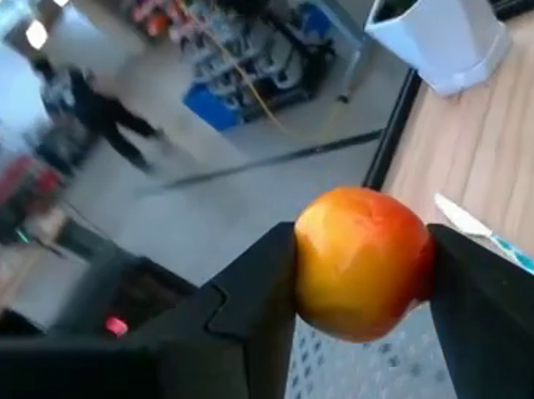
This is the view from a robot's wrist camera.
(1) Tell me how wide the small round orange-red toy fruit is. No need to be exact.
Solution: About 1 in
